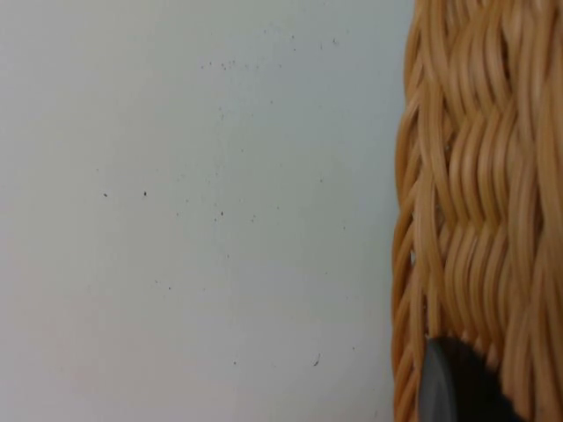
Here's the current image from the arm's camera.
In the real scene, the spot at pixel (260, 244) and the spot at pixel (96, 410) are separated by 91 millimeters, point to point.
Of the spot at pixel (260, 244) and the spot at pixel (46, 331), the one farther from the camera is the spot at pixel (260, 244).
The spot at pixel (356, 25) sits 257 millimeters from the camera.
The spot at pixel (96, 410) sits 206 millimeters from the camera.
Between the spot at pixel (363, 178) and the spot at pixel (113, 73), the distance is 122 millimeters.
Going straight from the spot at pixel (347, 23) to the spot at pixel (356, 25) covers 5 millimeters.
From the viewpoint of this photo, the spot at pixel (347, 23) is 255 millimeters away.
